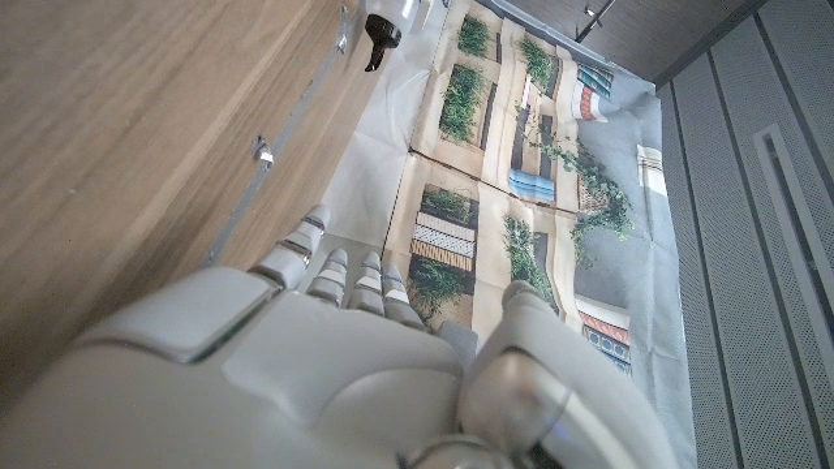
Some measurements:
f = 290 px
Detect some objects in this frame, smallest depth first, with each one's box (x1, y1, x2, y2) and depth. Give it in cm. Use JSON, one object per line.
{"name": "printed fabric sheet", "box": [323, 0, 697, 468], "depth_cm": 72.4}
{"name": "gray perforated panel", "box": [657, 86, 736, 468], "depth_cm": 107.6}
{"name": "gray perforated panel", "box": [674, 56, 820, 469], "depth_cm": 123.9}
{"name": "gray perforated panel", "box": [713, 18, 834, 453], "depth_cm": 140.7}
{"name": "wooden panel", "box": [510, 0, 744, 79], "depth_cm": 178.5}

